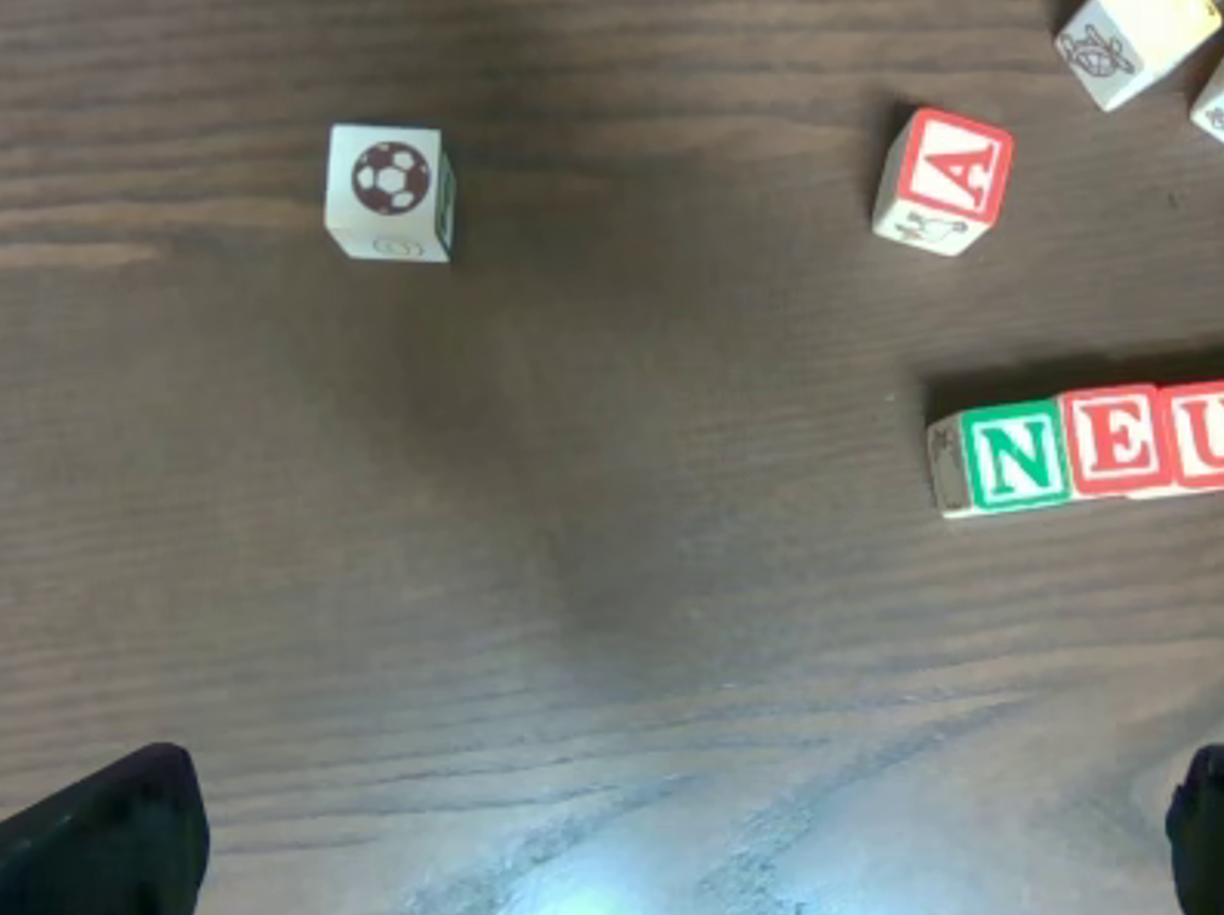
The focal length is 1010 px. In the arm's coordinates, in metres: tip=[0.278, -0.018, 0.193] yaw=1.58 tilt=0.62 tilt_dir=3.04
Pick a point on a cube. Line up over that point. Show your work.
Cube: at (1148, 16)
Going straight down, the gripper lands at: (618, 670)
Offset right in the image ≈ 0.153 m
Offset up in the image ≈ 0.195 m
Image right, in the arm's axes = (cos(yaw), sin(yaw)) = (cos(1.58), sin(1.58)) = (-0.009, 1.000)
Image up, in the arm's axes = (-sin(yaw), cos(yaw)) = (-1.000, -0.009)
Move = offset right × image right + offset up × image up = 0.153 × (-0.009, 1.000) + 0.195 × (-1.000, -0.009) = (-0.196, 0.151) m
New position = tip + move = (0.278, -0.018) + (-0.196, 0.151) = (0.082, 0.133) m
Length of the move = √((-0.196)² + 0.151²) = 0.247 m
Lined up before moving (within 0.02 m)? 0.247 ≥ 0.02, so no
